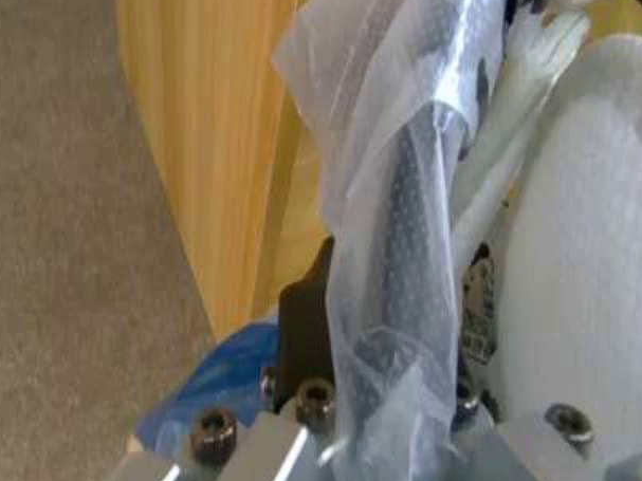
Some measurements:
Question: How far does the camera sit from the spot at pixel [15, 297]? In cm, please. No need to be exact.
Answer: 49 cm.

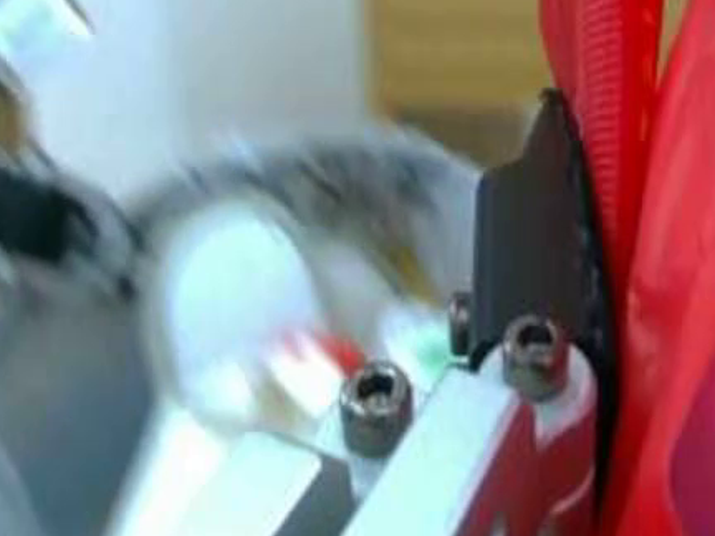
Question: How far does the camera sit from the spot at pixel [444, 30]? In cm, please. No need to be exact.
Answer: 48 cm.

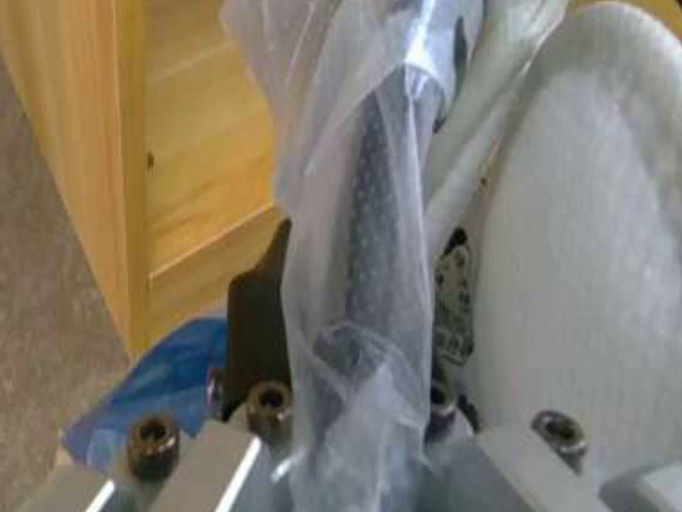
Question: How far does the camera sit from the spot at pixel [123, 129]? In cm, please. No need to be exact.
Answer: 30 cm.

